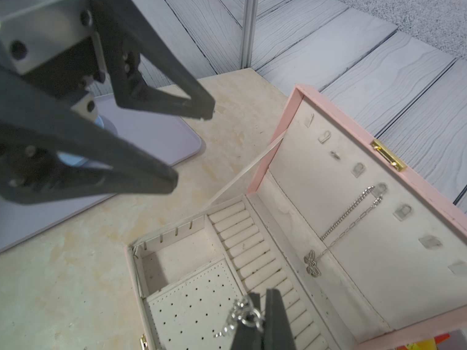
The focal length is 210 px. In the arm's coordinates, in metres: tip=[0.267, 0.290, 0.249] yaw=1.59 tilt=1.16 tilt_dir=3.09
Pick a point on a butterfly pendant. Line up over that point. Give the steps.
Butterfly pendant: at (313, 270)
Where the gripper would land: (230, 338)
Error right in the image ≈ 0.092 m
Error up in the image ≈ 0.061 m
Image right, in the arm's axes = (cos(yaw), sin(yaw)) = (cos(1.59), sin(1.59)) = (-0.019, 1.000)
Image up, in the arm's axes = (-sin(yaw), cos(yaw)) = (-1.000, -0.019)
Move = error right · image right + error up · image up = 0.092 · (-0.019, 1.000) + 0.061 · (-1.000, -0.019) = (-0.063, 0.091) m
Target = tip + move = (0.267, 0.290) + (-0.063, 0.091) = (0.204, 0.381) m
Distance to move = √((-0.063)² + 0.091²) = 0.111 m
Lined up already (within 0.02 m)? 0.111 ≥ 0.02, so no
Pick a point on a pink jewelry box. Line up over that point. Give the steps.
Pink jewelry box: at (419, 276)
Where the gripper would land: (230, 338)
Error right in the image ≈ 0.145 m
Error up in the image ≈ 0.030 m
Image right, in the arm's axes = (cos(yaw), sin(yaw)) = (cos(1.59), sin(1.59)) = (-0.019, 1.000)
Image up, in the arm's axes = (-sin(yaw), cos(yaw)) = (-1.000, -0.019)
Move = error right · image right + error up · image up = 0.145 · (-0.019, 1.000) + 0.030 · (-1.000, -0.019) = (-0.033, 0.144) m
Target = tip + move = (0.267, 0.290) + (-0.033, 0.144) = (0.234, 0.434) m
Distance to move = √((-0.033)² + 0.144²) = 0.148 m
Lined up already (within 0.02 m)? 0.148 ≥ 0.02, so no
